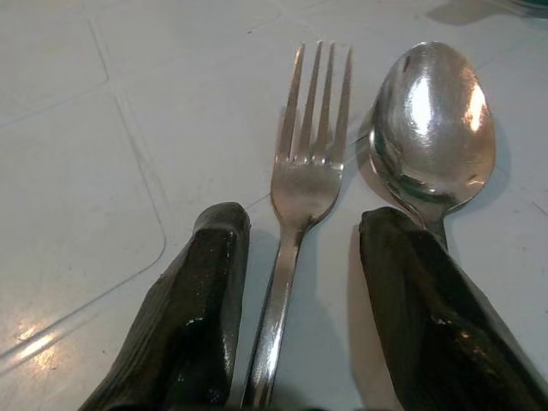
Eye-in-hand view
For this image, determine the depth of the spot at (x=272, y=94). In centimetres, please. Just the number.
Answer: 15.4
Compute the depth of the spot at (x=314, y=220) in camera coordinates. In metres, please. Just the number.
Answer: 0.111
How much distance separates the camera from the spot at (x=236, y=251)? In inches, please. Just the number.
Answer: 3.2
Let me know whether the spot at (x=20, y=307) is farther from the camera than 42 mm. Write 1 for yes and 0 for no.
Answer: 1
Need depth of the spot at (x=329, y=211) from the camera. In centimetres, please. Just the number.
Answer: 11.5
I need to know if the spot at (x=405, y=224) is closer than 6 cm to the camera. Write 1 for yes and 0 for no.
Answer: 0
